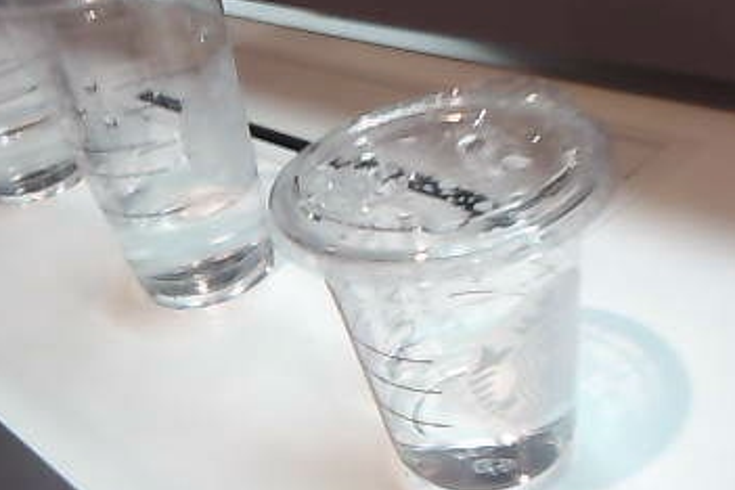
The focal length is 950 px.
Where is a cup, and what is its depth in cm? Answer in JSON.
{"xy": [440, 210], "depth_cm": 25.0}
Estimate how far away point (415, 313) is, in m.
0.25
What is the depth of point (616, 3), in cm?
50.0
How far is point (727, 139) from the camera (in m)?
0.47
